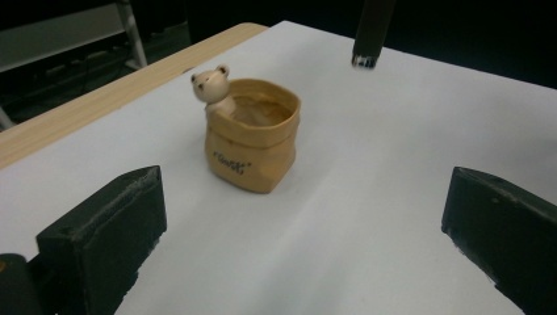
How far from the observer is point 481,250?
0.07 m

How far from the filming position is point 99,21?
1496 mm

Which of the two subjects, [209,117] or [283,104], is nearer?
[209,117]

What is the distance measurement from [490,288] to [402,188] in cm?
10.2

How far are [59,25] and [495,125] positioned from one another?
5.793 ft

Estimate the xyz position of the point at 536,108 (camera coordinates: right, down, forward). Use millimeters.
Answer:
(367, -70, 402)

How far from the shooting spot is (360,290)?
206mm

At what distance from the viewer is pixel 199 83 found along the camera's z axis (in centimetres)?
21.0

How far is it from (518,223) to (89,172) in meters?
0.31

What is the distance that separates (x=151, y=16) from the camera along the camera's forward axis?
191.9 centimetres

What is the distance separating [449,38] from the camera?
644mm

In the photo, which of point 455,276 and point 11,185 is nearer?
point 455,276

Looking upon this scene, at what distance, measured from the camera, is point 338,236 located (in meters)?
0.24

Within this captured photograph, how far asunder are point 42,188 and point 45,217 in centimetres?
3.6

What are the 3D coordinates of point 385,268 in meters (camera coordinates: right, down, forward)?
(0.083, 0.086, 0.220)

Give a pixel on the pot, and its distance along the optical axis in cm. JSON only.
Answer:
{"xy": [254, 134], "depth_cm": 21.3}

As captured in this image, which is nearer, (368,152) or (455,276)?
(455,276)

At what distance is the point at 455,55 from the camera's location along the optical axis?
655 millimetres
